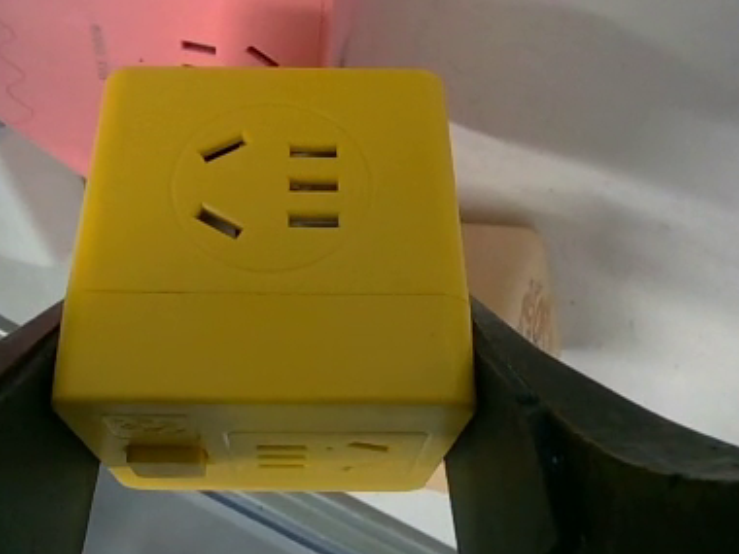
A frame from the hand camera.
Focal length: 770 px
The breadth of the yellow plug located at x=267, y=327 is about 0.06 meters.
